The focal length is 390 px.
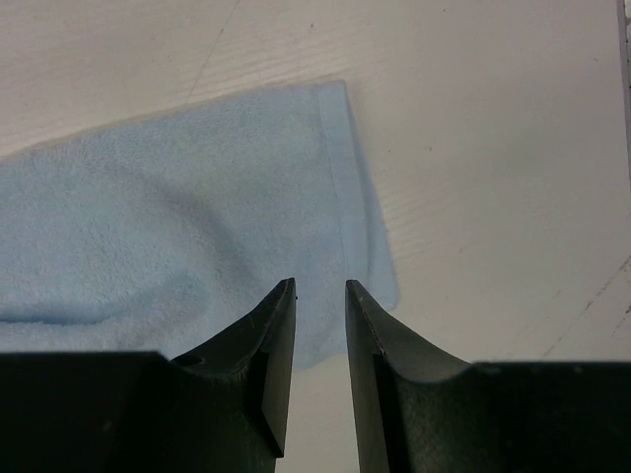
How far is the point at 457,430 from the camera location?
3.9 cm

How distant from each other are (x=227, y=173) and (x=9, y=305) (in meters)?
0.15

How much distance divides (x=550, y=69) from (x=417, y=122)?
89 millimetres

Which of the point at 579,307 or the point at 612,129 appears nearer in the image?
the point at 612,129

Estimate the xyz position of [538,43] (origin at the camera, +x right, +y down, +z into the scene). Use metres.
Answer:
(0.129, -0.119, 0.229)

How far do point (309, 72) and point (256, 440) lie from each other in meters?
0.20

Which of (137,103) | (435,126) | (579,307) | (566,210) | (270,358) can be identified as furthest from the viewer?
(579,307)

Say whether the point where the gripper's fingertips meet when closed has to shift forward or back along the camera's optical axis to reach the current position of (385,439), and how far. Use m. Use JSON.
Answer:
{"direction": "back", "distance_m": 0.089}

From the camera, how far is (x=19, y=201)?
216mm

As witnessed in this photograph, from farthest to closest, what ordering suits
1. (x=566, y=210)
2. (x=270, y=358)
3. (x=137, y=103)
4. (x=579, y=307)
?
(x=579, y=307) → (x=566, y=210) → (x=137, y=103) → (x=270, y=358)

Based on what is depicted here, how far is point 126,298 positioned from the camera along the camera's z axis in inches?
9.35

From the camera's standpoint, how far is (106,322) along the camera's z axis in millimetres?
240

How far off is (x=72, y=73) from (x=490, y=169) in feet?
0.81

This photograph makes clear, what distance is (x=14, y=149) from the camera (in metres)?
0.21

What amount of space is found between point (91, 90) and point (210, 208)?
0.288ft

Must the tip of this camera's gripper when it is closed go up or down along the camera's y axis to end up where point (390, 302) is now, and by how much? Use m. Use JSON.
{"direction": "down", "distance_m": 0.022}

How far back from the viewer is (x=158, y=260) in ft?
0.77

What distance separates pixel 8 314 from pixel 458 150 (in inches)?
11.51

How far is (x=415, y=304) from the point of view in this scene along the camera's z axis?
264mm

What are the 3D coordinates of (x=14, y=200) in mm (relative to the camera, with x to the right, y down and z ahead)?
(-174, -24, 215)

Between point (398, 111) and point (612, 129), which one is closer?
point (398, 111)

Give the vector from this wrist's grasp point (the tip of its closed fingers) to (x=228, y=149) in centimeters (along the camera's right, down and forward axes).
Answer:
(-5.3, -7.2, 7.3)

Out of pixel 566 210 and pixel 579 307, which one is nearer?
pixel 566 210

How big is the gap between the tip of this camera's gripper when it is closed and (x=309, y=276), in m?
0.10

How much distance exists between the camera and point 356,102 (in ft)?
0.74

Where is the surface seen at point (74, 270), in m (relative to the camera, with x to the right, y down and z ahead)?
(-0.149, 0.017, 0.229)

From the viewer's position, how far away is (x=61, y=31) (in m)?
0.20
